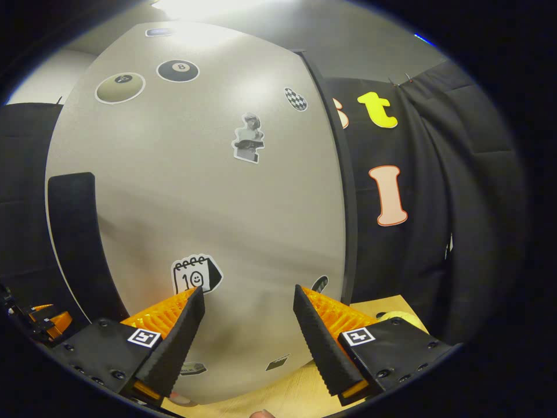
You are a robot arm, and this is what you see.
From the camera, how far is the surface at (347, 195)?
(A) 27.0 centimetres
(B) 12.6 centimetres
A
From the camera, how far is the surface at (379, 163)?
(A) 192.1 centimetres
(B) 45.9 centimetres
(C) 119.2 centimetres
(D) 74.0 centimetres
D
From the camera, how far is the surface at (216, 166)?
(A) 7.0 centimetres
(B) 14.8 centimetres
B
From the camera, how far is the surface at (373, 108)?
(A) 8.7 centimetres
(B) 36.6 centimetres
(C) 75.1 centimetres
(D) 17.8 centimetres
C
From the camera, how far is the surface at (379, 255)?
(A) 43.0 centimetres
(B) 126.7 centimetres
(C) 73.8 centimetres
C
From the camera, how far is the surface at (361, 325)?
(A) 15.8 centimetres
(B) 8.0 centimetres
B
